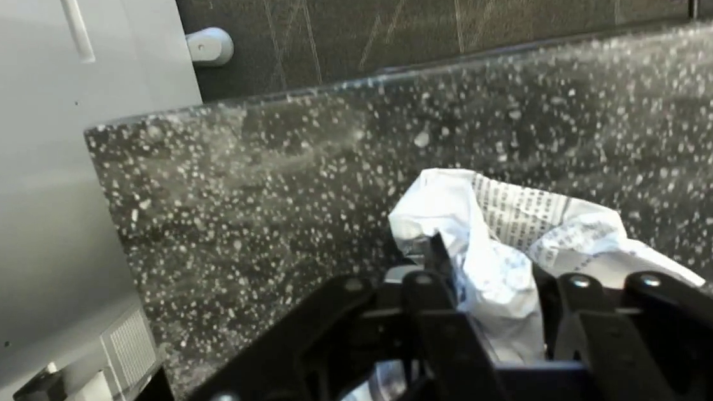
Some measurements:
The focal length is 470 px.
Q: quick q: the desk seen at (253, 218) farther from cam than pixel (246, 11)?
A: no
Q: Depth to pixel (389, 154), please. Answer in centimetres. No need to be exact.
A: Approximately 17 centimetres.
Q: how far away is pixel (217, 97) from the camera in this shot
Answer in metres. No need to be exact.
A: It's about 1.08 metres away.
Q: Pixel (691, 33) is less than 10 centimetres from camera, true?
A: no
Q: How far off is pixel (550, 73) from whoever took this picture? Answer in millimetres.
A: Roughly 155 millimetres.
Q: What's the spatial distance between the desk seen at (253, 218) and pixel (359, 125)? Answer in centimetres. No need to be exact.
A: The distance is about 6 centimetres.
